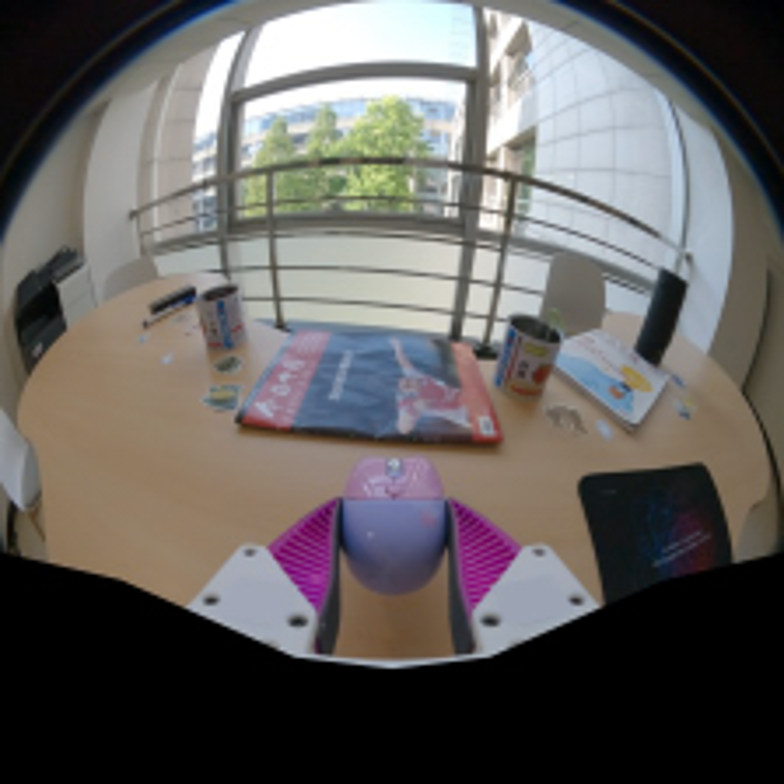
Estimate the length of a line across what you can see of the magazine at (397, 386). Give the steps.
Physical size ≈ 27.8 cm
Edge pixels: (258, 382), (485, 389)
Size in pixels = √((485 − 258)² + (389 − 382)²) = 227 px
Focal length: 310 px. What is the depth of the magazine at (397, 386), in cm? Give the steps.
Distance = focal length × physical size ÷ size in pixels = 310 × 27.8 ÷ 227 = 38.0 cm
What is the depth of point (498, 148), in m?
1.167
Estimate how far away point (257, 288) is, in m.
1.829
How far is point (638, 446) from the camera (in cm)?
29.5
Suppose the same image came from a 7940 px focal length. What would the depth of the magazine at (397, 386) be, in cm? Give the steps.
Distance = focal length × physical size ÷ size in pixels = 7940 × 27.8 ÷ 227 = 972.4 cm
